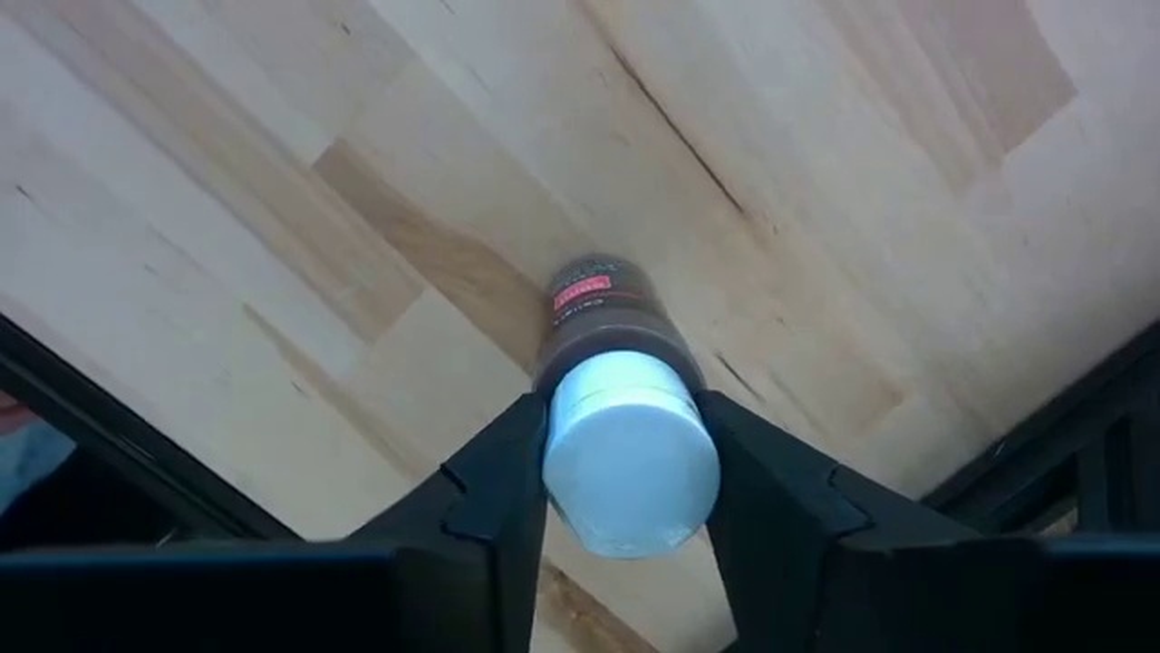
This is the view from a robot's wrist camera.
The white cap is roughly 1.0 inches across.
